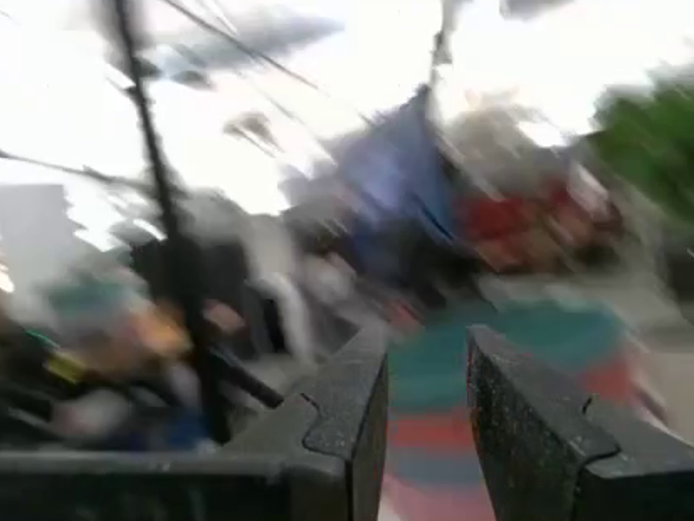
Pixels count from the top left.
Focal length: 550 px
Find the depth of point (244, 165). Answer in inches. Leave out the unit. 183.5
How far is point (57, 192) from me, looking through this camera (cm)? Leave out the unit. 369.2
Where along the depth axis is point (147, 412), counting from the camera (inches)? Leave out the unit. 111.8
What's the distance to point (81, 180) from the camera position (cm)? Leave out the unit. 387.5
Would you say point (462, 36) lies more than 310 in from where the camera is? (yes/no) No
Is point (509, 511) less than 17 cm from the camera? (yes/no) Yes
